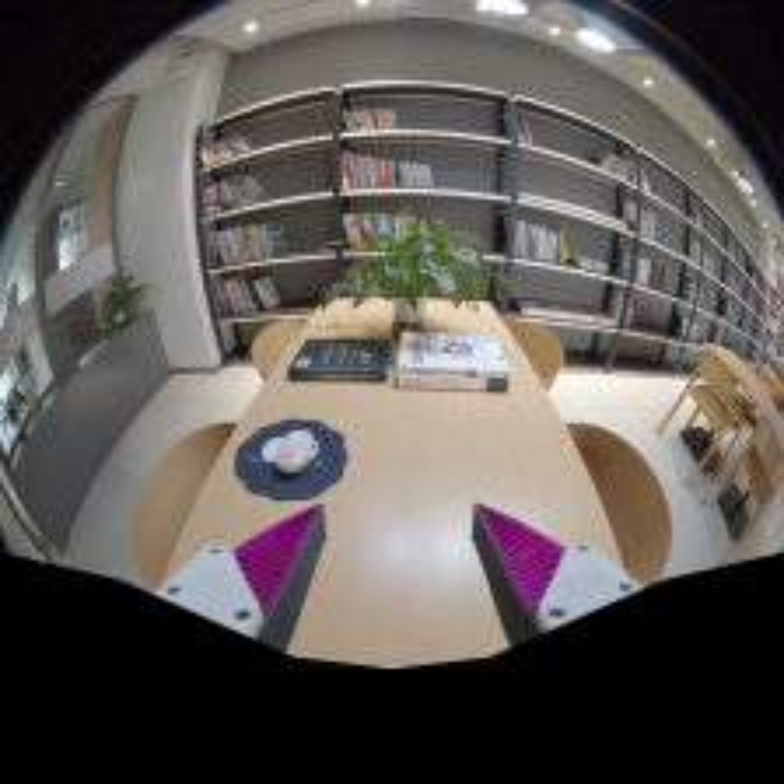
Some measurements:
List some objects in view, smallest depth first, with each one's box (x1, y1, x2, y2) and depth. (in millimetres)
1. wooden table: [168, 301, 620, 665], 348 mm
2. wooden chair: [133, 424, 234, 588], 491 mm
3. pink computer mouse: [276, 430, 315, 476], 497 mm
4. dark round placemat: [234, 420, 346, 500], 510 mm
5. white book: [396, 329, 511, 378], 748 mm
6. black book: [287, 340, 388, 382], 770 mm
7. wooden chair: [252, 318, 308, 378], 1050 mm
8. wooden chair: [504, 315, 564, 388], 1074 mm
9. white book: [256, 276, 280, 308], 2159 mm

